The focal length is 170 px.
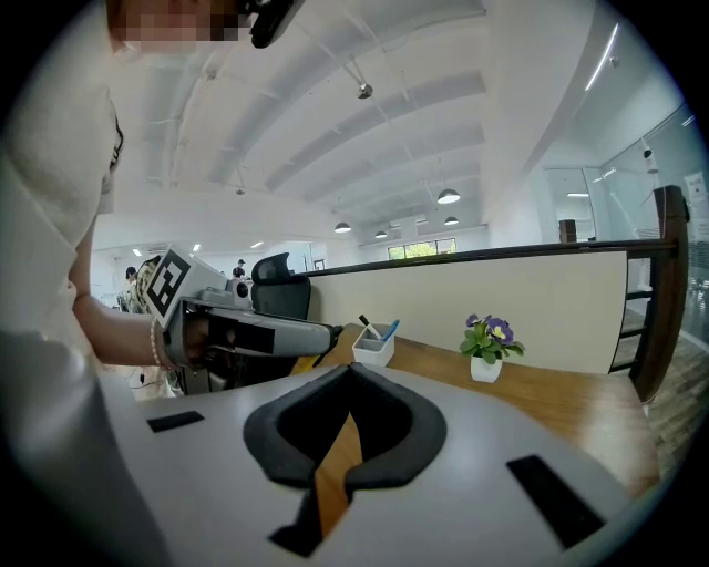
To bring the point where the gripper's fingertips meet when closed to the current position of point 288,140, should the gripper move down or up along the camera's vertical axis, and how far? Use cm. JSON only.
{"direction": "up", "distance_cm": 282.6}

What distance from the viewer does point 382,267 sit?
73.1 centimetres

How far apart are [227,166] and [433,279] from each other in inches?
171.98

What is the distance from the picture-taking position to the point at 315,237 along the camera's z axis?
5.454m

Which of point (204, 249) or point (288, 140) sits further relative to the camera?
point (204, 249)

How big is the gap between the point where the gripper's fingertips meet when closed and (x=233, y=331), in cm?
8.9

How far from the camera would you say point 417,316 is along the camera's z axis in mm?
646

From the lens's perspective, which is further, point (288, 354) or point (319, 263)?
point (319, 263)

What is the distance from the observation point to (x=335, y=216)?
5.772 metres

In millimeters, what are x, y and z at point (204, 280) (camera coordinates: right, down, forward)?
(-144, 0, 132)

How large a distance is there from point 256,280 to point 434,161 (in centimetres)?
468.4

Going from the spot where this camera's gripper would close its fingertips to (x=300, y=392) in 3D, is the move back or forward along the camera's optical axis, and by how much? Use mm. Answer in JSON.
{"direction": "back", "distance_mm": 37}

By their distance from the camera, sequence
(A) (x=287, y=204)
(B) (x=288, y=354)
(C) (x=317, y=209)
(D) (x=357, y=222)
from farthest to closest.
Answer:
(D) (x=357, y=222)
(C) (x=317, y=209)
(A) (x=287, y=204)
(B) (x=288, y=354)

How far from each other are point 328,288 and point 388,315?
0.357m

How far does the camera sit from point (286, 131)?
7.837 feet

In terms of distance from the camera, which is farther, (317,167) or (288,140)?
(317,167)

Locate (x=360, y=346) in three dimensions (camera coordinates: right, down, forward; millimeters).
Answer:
(25, 195, 481)

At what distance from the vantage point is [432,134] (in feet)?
8.724

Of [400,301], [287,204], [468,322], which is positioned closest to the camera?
[468,322]

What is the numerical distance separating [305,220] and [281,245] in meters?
1.095

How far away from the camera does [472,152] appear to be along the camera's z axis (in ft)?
9.658

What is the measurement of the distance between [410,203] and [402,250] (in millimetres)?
1684

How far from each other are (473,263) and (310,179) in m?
4.629

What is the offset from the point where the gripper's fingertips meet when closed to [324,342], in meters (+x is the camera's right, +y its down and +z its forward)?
(-0.017, -0.001, 0.028)

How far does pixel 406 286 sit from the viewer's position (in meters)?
0.665

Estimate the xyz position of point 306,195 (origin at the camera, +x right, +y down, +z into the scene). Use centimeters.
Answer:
(-138.6, -257.8, 465.4)

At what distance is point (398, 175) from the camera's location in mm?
4024
